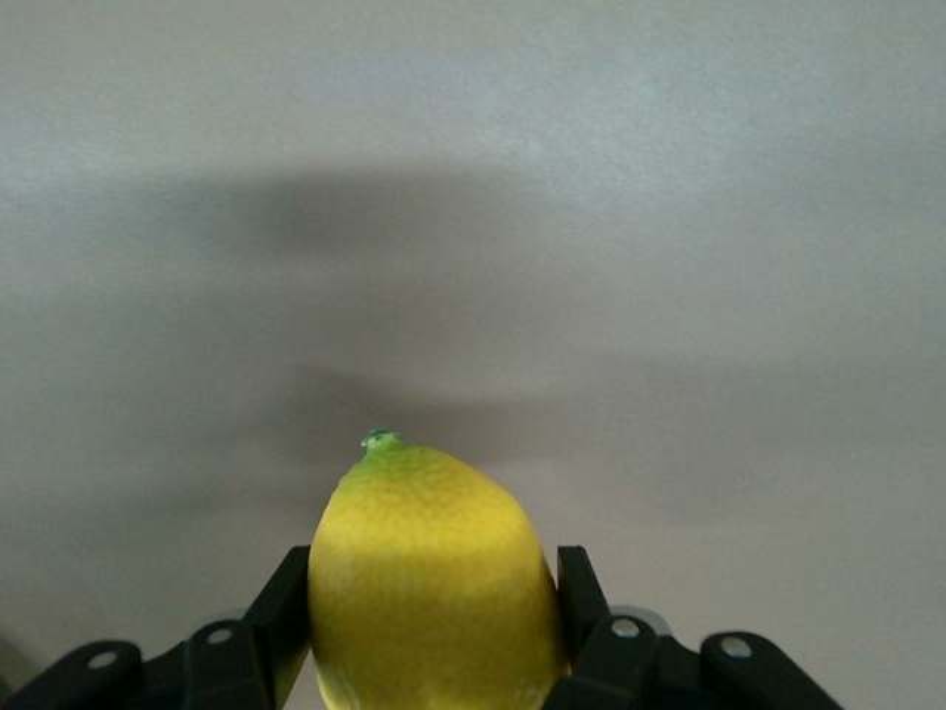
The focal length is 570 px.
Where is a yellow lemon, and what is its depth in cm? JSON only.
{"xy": [435, 610], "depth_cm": 11.7}
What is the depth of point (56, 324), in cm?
23.9
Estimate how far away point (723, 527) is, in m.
0.26
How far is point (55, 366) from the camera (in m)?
0.24
